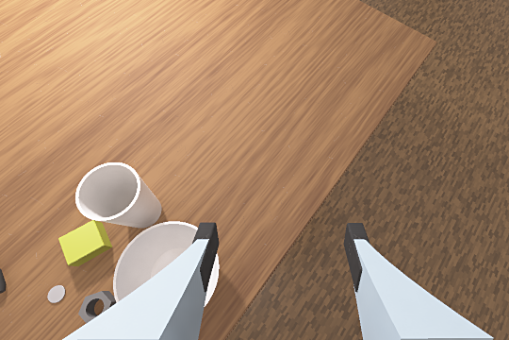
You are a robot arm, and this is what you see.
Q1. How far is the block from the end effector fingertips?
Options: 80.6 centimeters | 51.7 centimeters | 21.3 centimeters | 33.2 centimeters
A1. 33.2 centimeters

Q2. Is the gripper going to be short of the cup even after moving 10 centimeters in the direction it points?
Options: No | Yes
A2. Yes

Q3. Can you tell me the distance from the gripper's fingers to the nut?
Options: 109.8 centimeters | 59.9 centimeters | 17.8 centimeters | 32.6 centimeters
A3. 32.6 centimeters

